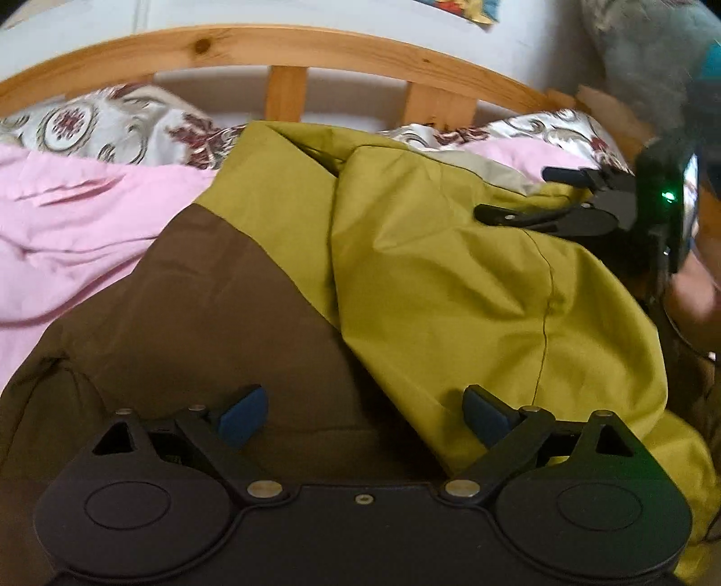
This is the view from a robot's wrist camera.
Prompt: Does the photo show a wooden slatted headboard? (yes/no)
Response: Yes.

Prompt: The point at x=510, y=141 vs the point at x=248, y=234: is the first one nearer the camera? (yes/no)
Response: No.

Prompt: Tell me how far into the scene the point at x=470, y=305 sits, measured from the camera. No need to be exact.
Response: 15 cm.

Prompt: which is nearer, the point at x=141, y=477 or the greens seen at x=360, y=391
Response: I can't see the greens here.

